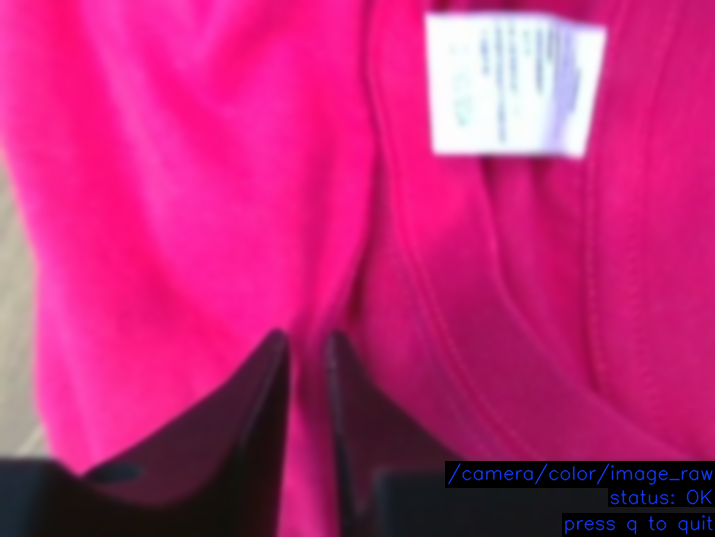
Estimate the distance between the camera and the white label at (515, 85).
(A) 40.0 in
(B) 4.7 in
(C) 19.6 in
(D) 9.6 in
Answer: (B) 4.7 in
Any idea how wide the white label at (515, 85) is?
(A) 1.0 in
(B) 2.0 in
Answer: (A) 1.0 in
